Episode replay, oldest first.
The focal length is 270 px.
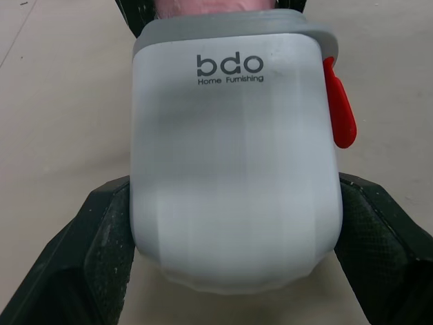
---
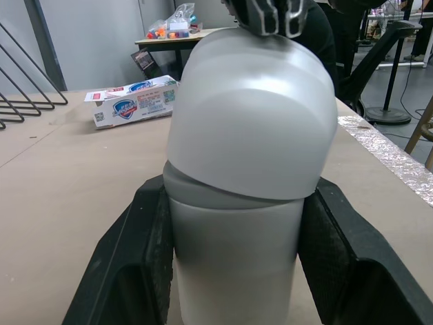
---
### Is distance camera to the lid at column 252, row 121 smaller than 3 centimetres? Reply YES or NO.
NO

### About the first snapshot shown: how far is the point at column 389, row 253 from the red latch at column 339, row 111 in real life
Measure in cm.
5

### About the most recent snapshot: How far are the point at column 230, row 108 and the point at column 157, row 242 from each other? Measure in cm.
3

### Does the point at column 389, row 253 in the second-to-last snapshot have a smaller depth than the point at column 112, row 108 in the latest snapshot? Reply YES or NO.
YES

